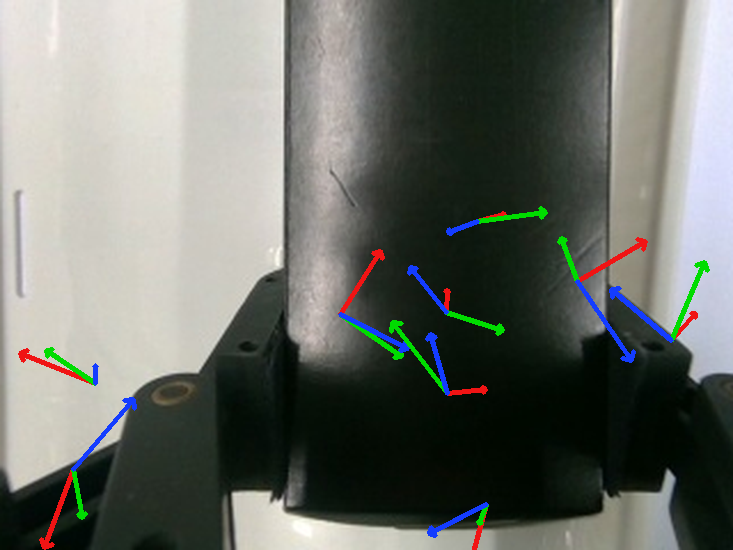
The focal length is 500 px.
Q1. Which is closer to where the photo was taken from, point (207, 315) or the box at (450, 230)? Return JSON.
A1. {"result": "box at (450, 230)"}

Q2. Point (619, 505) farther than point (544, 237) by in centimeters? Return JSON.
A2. {"result_cm": 7.8}

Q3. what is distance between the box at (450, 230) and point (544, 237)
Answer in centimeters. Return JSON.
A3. {"result_cm": 1.4}

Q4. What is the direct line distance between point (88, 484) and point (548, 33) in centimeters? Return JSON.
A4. {"result_cm": 9.1}

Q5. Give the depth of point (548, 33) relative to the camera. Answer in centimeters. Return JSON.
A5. {"result_cm": 7.2}

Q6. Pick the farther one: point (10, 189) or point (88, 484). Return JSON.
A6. {"result": "point (10, 189)"}

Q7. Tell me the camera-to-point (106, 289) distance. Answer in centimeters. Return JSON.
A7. {"result_cm": 16.4}

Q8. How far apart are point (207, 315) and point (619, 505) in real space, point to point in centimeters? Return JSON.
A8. {"result_cm": 14.4}

